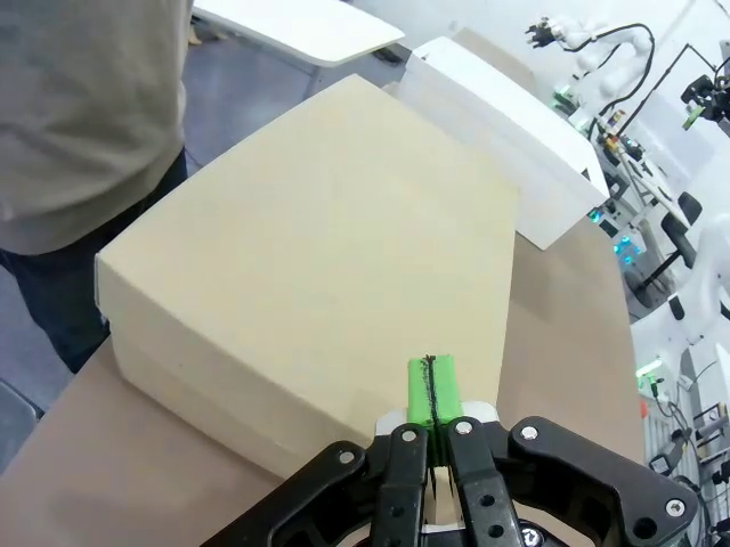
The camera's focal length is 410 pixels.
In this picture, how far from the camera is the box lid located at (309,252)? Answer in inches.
Approximately 9 in.
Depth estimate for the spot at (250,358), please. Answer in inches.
Approximately 7 in.
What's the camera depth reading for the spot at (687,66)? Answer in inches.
Approximately 81 in.
